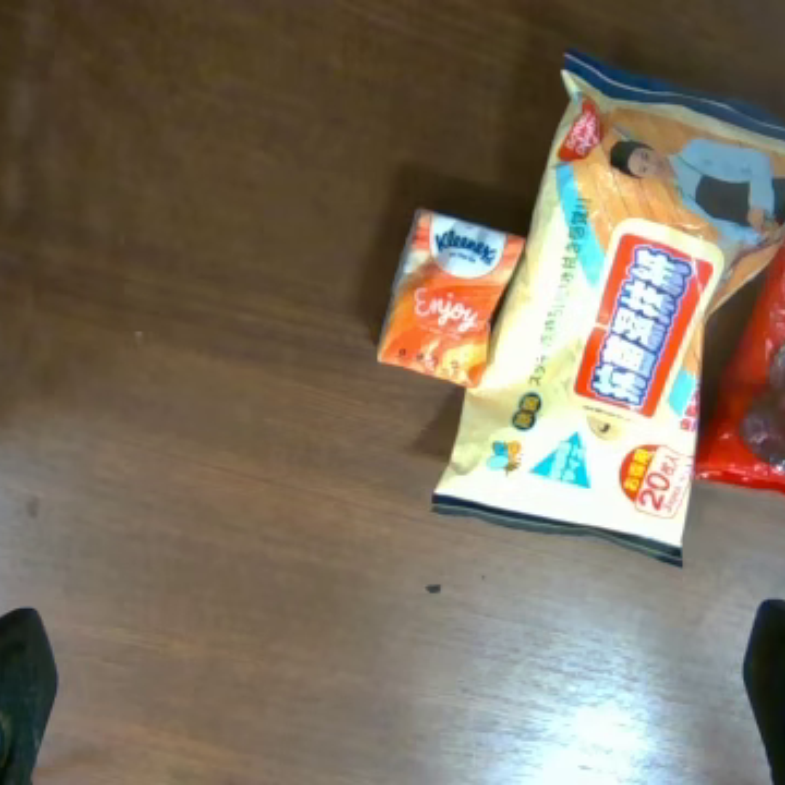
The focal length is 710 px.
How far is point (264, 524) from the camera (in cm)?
37.8
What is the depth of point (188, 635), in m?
0.39
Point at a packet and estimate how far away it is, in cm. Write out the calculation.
Location: (681, 177)
Edges: (580, 531), (710, 98)
Apparent size = sqrt((710 - 580)**2 + (531 - 98)**2) = 452 px
Actual size ~ 21.2 cm
Distance from the camera = focal length * actual size / apparent size = 710 * 21.2 / 452 = 33.3 cm
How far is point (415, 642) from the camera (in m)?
0.40
